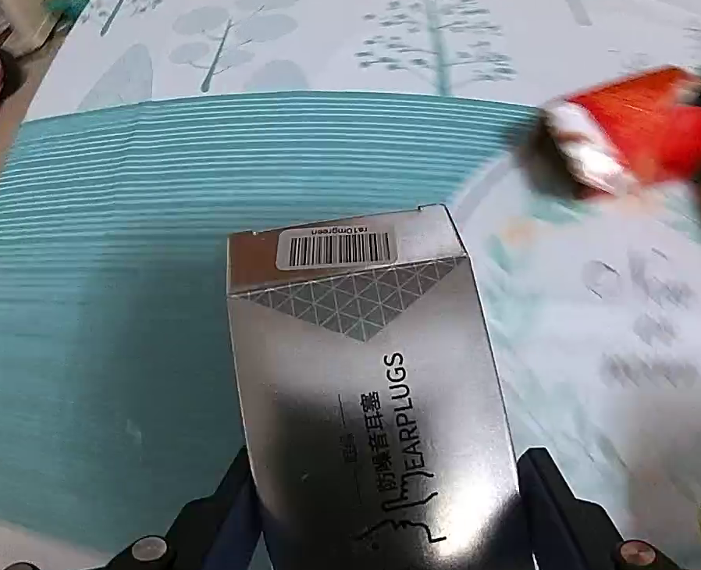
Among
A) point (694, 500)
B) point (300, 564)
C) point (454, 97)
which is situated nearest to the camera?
point (300, 564)

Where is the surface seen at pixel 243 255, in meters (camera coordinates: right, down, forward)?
(-0.026, -0.007, 0.116)

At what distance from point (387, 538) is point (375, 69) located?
0.218 metres

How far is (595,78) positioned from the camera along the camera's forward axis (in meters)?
0.229

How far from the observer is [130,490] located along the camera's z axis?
166 mm

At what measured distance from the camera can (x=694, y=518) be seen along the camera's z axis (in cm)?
14.6

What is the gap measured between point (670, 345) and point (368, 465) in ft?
0.513

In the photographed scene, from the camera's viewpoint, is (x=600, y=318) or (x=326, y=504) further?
(x=600, y=318)

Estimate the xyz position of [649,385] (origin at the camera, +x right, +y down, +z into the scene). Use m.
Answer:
(0.124, 0.039, 0.169)

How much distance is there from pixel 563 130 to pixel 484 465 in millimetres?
134

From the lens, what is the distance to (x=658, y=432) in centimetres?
16.1

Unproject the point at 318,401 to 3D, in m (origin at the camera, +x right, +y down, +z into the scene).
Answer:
(-0.007, 0.025, 0.101)

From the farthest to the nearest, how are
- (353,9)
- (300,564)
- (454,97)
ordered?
(353,9) > (454,97) > (300,564)

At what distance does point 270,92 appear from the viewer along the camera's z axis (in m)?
0.230

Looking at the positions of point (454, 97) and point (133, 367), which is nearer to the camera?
point (133, 367)

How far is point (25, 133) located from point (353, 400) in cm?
27.4

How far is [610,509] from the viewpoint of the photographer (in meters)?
0.152

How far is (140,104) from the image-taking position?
9.26 inches

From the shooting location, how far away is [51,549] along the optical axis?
15.7 cm

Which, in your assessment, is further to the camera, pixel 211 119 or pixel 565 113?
pixel 211 119

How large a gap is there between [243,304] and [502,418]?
0.208 ft

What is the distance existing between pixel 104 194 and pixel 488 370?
7.95 inches

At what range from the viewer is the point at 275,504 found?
94mm
